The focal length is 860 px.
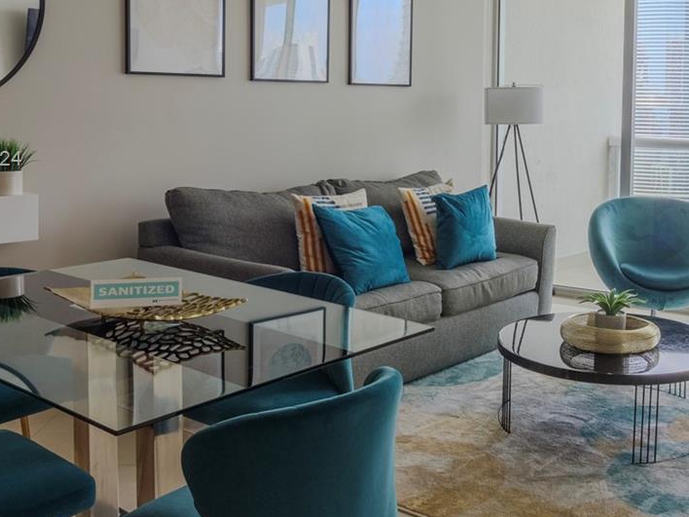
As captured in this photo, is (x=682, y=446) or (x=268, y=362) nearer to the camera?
(x=268, y=362)

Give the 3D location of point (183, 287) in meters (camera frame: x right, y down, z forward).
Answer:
(-0.49, 0.08, 2.84)

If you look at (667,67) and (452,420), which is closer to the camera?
(452,420)

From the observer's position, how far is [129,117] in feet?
13.8

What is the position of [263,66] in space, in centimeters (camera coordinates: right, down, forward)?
(-43, -104, 469)

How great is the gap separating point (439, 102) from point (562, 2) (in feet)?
4.13

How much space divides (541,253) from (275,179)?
1555mm

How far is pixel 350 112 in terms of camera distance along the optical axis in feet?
17.0

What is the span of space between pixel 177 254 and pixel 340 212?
775 millimetres

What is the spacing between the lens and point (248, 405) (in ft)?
8.80

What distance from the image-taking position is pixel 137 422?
1.71 meters

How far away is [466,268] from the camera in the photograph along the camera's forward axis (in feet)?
15.0

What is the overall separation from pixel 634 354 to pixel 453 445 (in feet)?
2.59

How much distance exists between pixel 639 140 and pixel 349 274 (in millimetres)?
2640

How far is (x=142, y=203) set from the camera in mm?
4292

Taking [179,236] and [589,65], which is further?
[589,65]

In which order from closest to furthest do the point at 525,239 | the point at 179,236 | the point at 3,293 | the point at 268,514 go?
the point at 268,514, the point at 3,293, the point at 179,236, the point at 525,239

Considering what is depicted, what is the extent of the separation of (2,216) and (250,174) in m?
1.41

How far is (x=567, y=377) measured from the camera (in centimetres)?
309

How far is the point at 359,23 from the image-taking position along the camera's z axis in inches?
202

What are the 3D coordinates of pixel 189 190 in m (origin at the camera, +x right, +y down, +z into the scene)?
(-0.68, -0.32, 4.08)

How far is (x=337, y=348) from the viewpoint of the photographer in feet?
6.99

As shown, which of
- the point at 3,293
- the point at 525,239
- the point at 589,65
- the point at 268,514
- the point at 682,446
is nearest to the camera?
the point at 268,514
